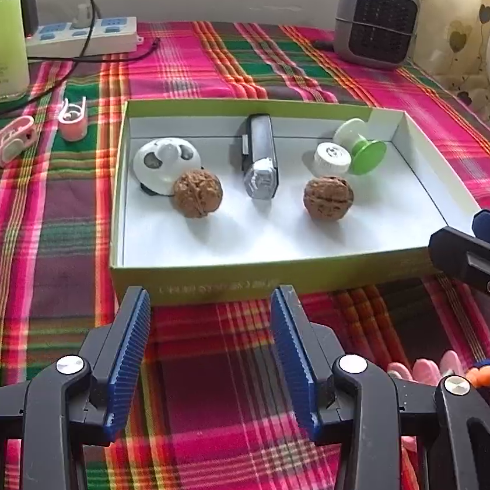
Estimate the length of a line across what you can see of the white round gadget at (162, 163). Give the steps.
True span ≈ 4.4 cm
Opposite edges: (141, 185), (187, 140)
Span in pixels = sqrt((187 - 141)^2 + (185 - 140)^2) = 64 px
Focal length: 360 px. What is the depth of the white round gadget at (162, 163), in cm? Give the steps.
Depth = focal length * true span / span in pixels = 360 * 4.4 / 64 = 24.8 cm
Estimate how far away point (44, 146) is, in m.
0.26
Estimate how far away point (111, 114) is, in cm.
29.8
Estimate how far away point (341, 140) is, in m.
0.26
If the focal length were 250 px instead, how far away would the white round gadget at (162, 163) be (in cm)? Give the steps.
Depth = focal length * true span / span in pixels = 250 * 4.4 / 64 = 17.2 cm
